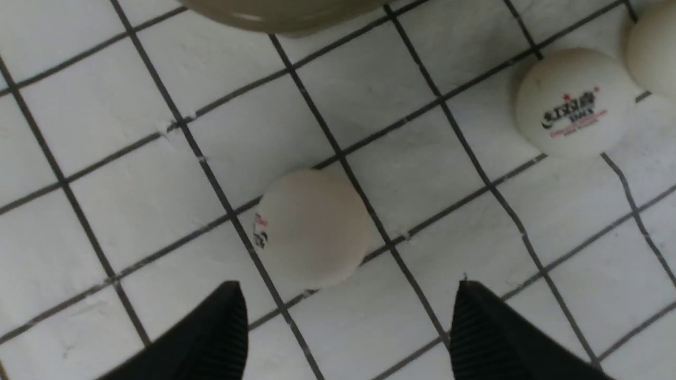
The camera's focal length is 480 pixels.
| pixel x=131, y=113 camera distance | 18.3 cm |
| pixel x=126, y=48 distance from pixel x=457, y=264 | 15.3 cm |
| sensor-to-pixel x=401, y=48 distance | 19.8 cm |
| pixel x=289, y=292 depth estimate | 17.9 cm |
